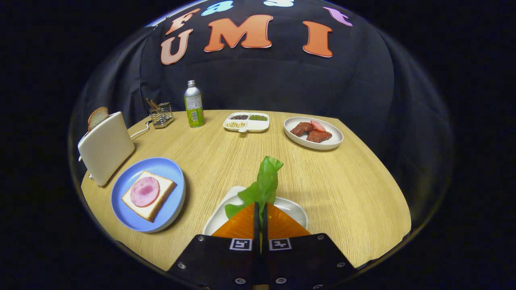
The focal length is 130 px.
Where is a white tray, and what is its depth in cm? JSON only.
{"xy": [255, 126], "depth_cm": 44.6}
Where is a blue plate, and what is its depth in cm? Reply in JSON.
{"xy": [160, 166], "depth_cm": 24.5}
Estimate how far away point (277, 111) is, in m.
0.691
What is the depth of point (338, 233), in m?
0.149
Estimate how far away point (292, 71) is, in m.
0.533
